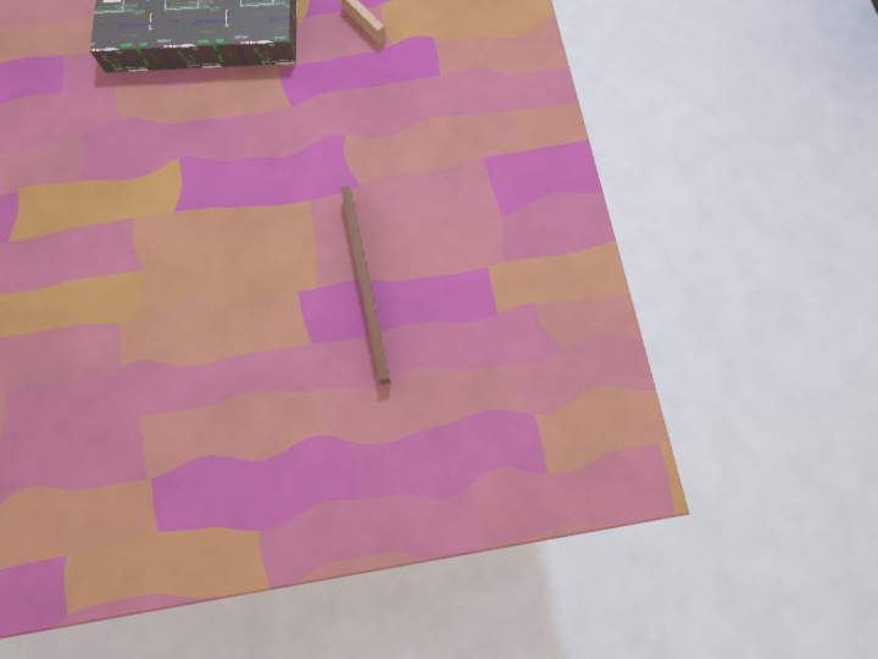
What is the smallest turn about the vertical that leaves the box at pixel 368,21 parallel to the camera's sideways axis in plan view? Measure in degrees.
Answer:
49
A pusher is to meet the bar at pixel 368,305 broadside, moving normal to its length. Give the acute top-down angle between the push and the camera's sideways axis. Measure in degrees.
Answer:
11
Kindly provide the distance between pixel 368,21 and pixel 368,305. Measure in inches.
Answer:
12.2
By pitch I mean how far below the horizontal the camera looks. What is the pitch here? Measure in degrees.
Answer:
73
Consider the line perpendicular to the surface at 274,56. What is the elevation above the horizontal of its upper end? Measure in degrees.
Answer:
0
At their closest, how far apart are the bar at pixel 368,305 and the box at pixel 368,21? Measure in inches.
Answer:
7.0
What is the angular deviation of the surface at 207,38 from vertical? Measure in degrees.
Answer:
89
